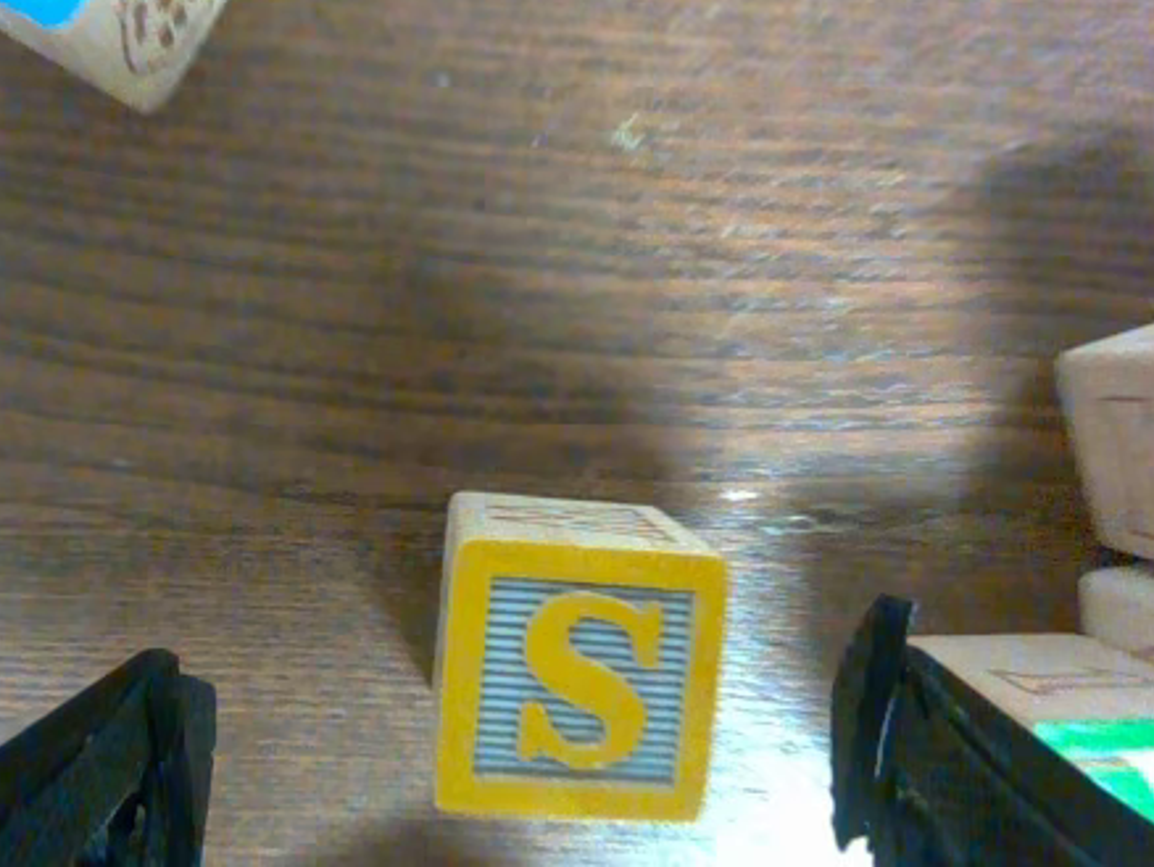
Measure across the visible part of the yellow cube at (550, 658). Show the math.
True span ~ 3.0 cm
Edges: (437, 650), (718, 672)
Span in pixels = sqrt((718 - 437)**2 + (672 - 650)**2) = 282 px
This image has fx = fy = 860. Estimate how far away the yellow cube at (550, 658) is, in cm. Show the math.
Distance = focal length * true span / span in pixels = 860 * 3.0 / 282 = 9.1 cm
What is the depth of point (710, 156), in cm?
12.1
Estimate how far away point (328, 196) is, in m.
0.119
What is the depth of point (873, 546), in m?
0.124
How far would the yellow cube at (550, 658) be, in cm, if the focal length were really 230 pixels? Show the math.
Distance = focal length * true span / span in pixels = 230 * 3.0 / 282 = 2.4 cm
